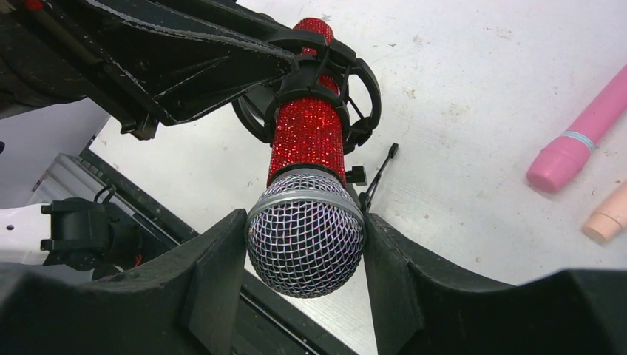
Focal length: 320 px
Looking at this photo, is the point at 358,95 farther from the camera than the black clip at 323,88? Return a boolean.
True
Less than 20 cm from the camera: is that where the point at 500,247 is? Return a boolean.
False
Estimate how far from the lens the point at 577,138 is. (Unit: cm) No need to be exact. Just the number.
37
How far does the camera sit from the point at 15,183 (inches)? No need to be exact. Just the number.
24
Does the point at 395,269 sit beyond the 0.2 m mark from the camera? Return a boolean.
False
